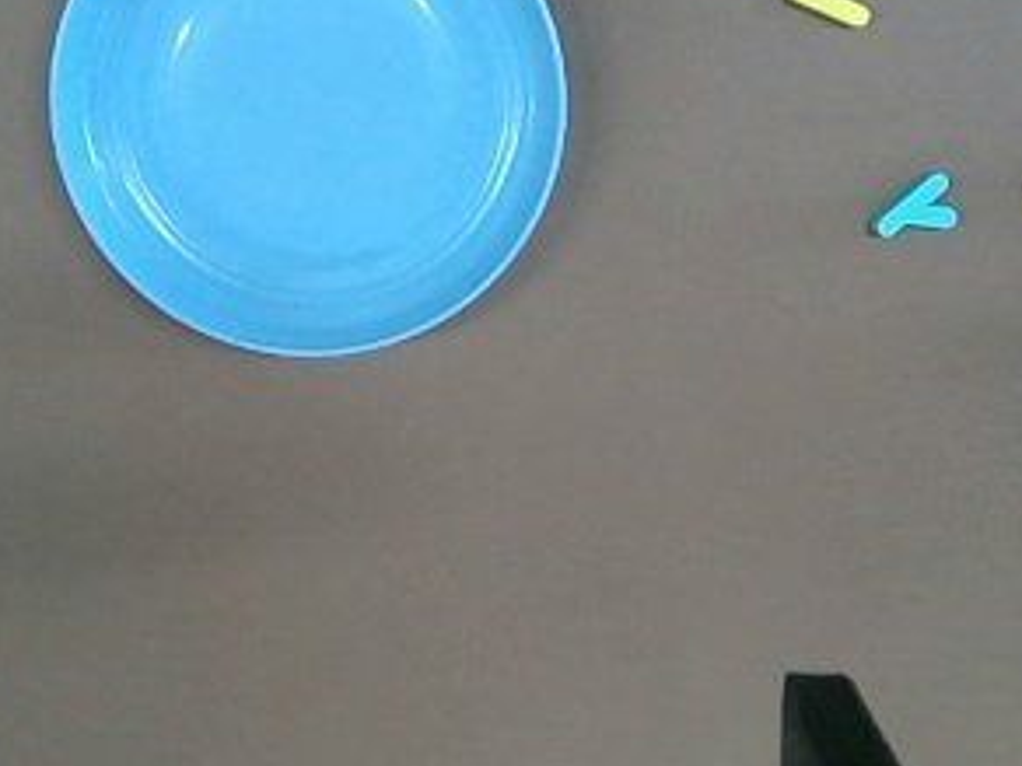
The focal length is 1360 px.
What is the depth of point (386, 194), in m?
0.542
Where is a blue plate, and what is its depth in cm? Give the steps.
Pixel: (313, 96)
Edge pixels: (50, 99), (568, 99)
Size in pixels = 568 - 50 = 518 px
Real size ≈ 19.8 cm
Depth = focal length × real size / size in pixels = 1360 × 19.8 / 518 = 52.0 cm
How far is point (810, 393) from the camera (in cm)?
56.5
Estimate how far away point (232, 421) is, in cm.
56.1
